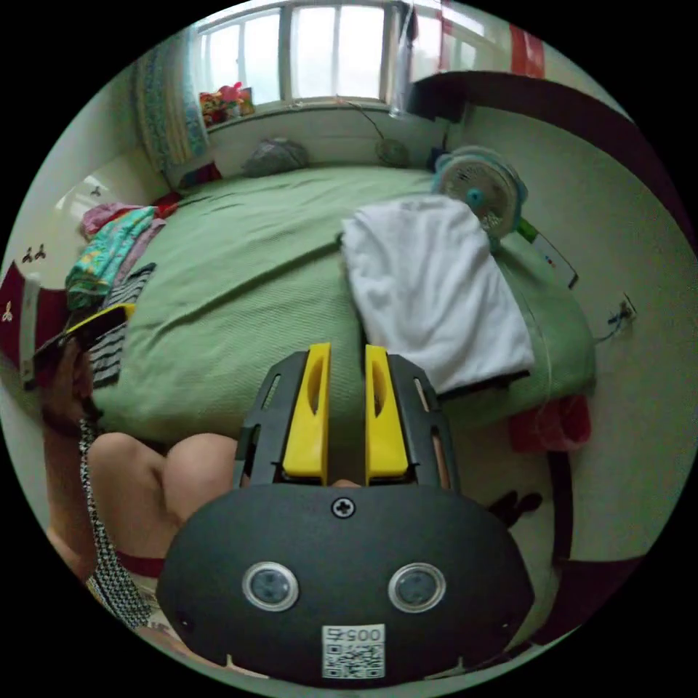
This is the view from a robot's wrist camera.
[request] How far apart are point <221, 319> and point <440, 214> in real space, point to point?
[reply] 48.3 centimeters
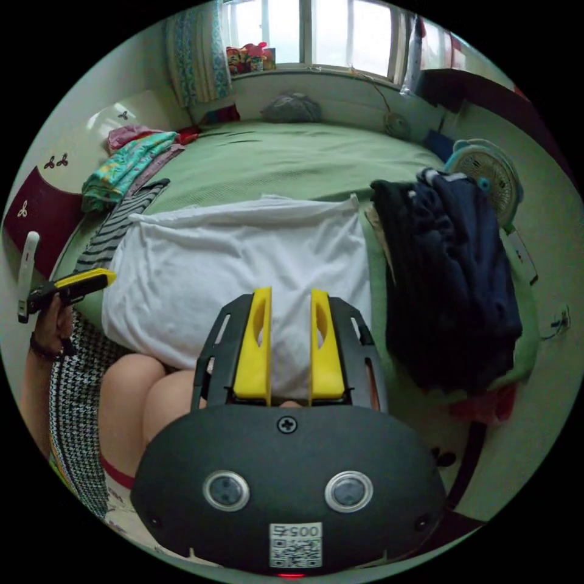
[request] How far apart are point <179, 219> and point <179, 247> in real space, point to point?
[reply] 9.2 centimeters
